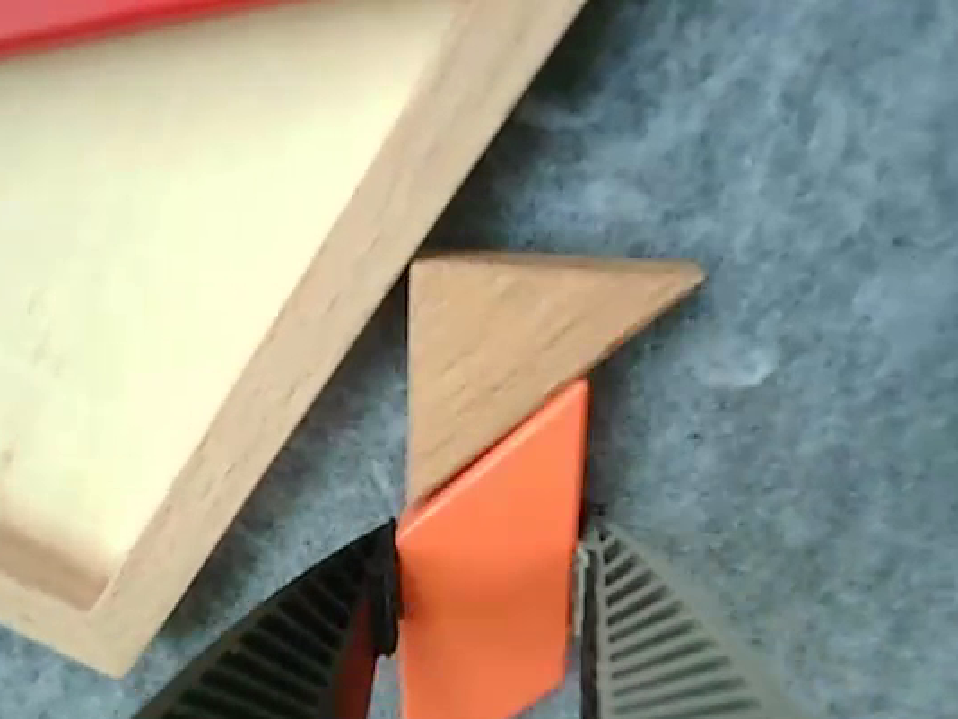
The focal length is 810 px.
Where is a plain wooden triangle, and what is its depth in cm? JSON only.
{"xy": [505, 352], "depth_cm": 10.1}
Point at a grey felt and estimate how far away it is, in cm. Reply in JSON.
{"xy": [844, 269], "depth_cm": 10.5}
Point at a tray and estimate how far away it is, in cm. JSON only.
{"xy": [361, 269], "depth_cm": 9.8}
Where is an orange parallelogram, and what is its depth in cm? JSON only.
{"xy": [488, 630], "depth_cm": 12.2}
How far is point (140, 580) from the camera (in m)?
0.120
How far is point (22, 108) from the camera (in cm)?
9.7
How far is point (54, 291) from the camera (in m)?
0.106
